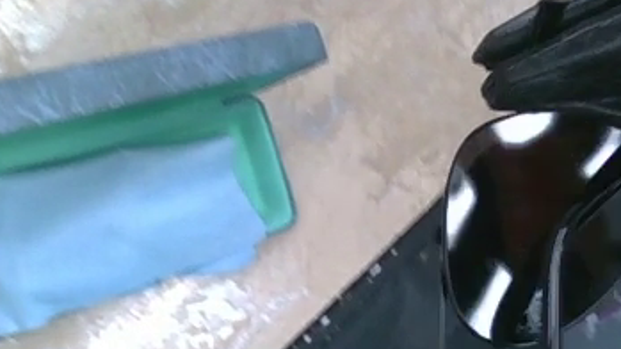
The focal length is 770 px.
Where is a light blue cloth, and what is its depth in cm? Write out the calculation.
Position in the image: (54, 239)
Opposite edges: (81, 163), (108, 297)
Size in pixels = sqrt((108 - 81)**2 + (297 - 163)**2) = 137 px
Real size ~ 5.8 cm
Distance from the camera = focal length * real size / size in pixels = 770 * 5.8 / 137 = 32.6 cm
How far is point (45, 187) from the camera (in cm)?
31.0
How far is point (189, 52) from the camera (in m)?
0.274
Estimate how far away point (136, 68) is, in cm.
26.2
